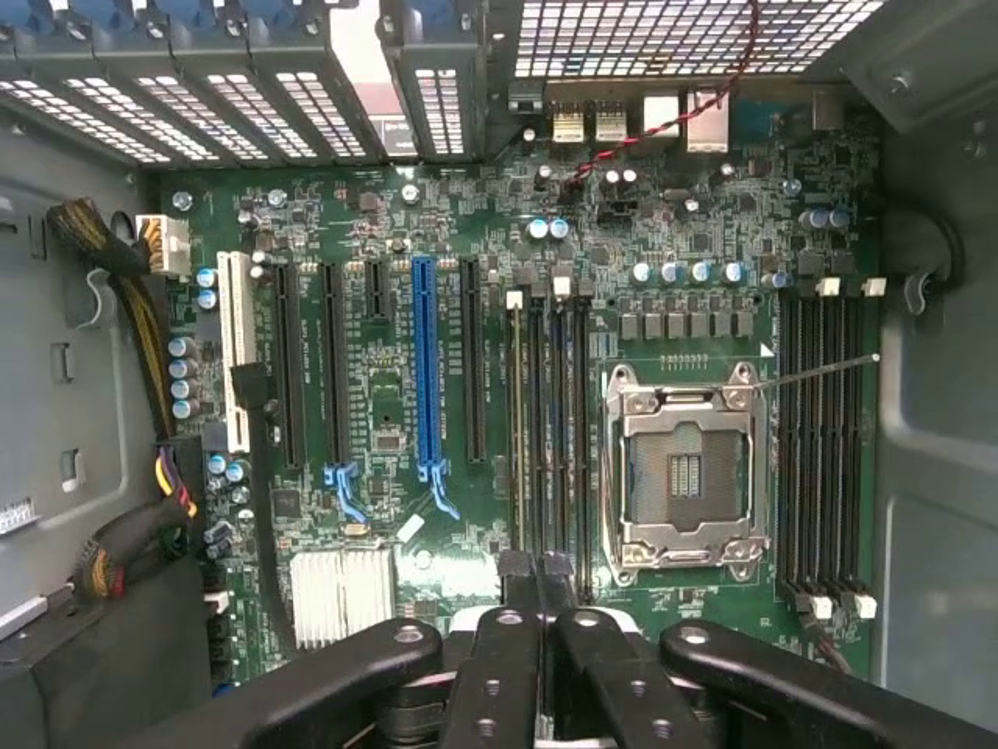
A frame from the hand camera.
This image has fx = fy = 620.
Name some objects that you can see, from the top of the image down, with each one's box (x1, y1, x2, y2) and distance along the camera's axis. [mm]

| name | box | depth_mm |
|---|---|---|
| green computer motherboard | [161, 101, 879, 683] | 279 |
| black cable bundle | [47, 198, 175, 440] | 204 |
| white expansion slot | [217, 251, 257, 453] | 259 |
| blue expansion slot | [412, 257, 460, 520] | 268 |
| black memory slot | [460, 259, 487, 463] | 271 |
| black expansion slot | [365, 259, 391, 323] | 269 |
| black memory slot | [274, 262, 304, 468] | 268 |
| black memory slot | [321, 264, 351, 465] | 269 |
| black memory slot | [777, 293, 798, 596] | 285 |
| black memory slot | [527, 298, 547, 554] | 273 |
| black memory slot | [842, 298, 865, 591] | 276 |
| black memory slot | [819, 298, 842, 591] | 285 |
| black memory slot | [798, 300, 817, 591] | 286 |
| black memory slot | [549, 303, 569, 551] | 273 |
| black memory slot | [505, 309, 527, 549] | 274 |
| black cable bundle | [73, 501, 190, 598] | 216 |

